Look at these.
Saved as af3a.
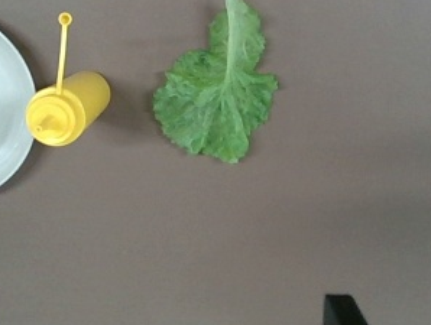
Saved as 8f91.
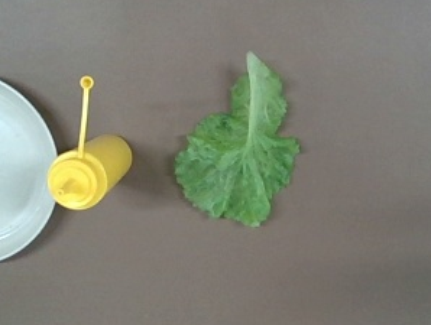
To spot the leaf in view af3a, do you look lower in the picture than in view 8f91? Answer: no
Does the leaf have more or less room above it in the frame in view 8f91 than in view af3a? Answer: more
